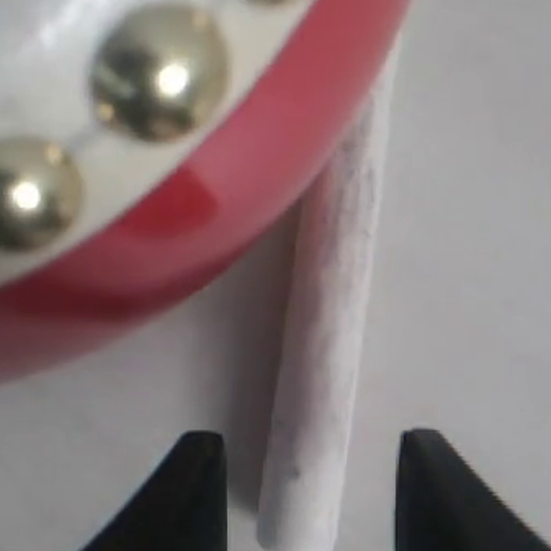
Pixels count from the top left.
How far should the hand move laterally to line up with the red drum at (76, 183)? Report lengths in centimeters. Answer in a sentence. Answer: Centering the tool tip on the red drum at (76, 183) calls for a sideways translation of 1.8 cm to the left.
The red drum at (76, 183) relative to the end effector axis, up/down, as seen from the wrist camera? Report lengths in centimeters. Answer in a sentence. Answer: In the wrist camera image, the vertical offset of the red drum at (76, 183) from the gripper's pointing line is 5.9 cm up.
how far forward along the tool axis is the drumstick at (304, 463) relative to the finger tips
Report lengths in centimeters. Answer in a sentence. Answer: The remaining forward travel before the fingers are even with the drumstick at (304, 463) is 3.1 cm.
